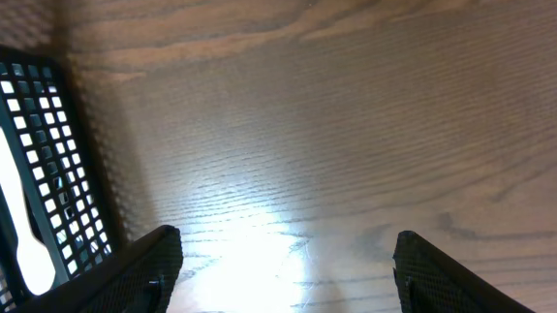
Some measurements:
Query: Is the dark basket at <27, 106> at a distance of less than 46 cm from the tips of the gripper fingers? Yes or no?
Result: yes
